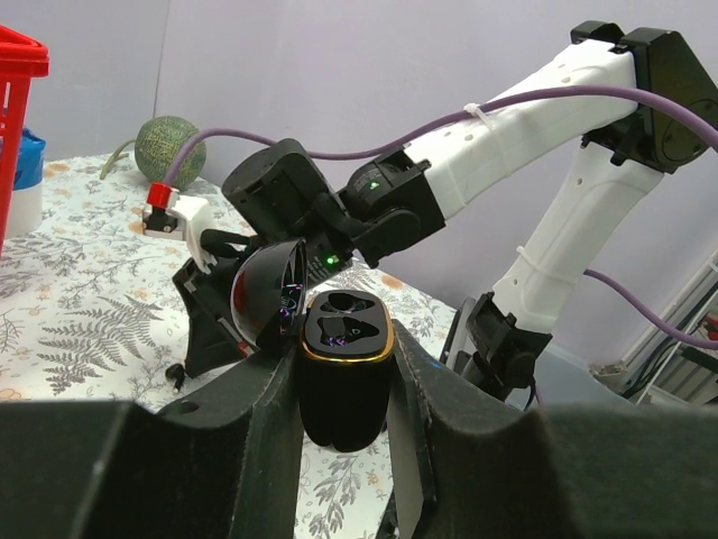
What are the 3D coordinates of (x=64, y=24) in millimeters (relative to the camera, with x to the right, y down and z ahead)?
(-446, -389, 679)

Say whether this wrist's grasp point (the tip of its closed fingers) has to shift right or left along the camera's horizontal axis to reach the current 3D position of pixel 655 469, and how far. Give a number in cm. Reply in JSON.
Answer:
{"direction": "right", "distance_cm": 2.4}

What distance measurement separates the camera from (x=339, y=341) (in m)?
0.115

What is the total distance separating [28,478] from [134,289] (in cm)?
55.2

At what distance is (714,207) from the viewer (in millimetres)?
635

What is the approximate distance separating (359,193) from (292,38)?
54.2cm

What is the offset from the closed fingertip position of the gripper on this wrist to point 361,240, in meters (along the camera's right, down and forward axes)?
(0.010, -0.044, 0.197)

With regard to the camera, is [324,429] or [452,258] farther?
[452,258]

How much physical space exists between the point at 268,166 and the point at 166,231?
11.1cm

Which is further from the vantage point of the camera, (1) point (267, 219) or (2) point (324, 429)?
(1) point (267, 219)

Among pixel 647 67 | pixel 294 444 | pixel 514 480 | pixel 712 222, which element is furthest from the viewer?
pixel 712 222

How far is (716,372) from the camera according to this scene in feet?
3.047

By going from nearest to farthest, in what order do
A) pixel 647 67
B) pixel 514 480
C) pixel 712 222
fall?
pixel 514 480
pixel 647 67
pixel 712 222

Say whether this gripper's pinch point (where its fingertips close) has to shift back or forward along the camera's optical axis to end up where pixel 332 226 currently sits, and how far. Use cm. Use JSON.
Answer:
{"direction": "forward", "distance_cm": 20.7}

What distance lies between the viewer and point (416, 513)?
71 mm

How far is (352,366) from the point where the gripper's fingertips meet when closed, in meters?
0.042

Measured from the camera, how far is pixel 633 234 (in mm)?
685

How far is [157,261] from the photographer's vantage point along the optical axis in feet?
1.948

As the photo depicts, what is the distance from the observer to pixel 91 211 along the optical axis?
0.638 m

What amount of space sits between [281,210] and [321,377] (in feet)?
0.791

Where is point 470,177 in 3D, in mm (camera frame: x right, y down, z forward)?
(98, -78, 357)

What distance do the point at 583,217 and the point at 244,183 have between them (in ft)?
1.029

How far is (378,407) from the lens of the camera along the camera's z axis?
11.5 centimetres

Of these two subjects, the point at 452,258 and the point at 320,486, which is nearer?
the point at 320,486

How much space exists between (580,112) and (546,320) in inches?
8.57

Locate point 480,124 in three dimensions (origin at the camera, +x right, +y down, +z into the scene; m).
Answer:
(0.105, -0.120, 0.353)

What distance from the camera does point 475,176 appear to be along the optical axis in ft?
1.176
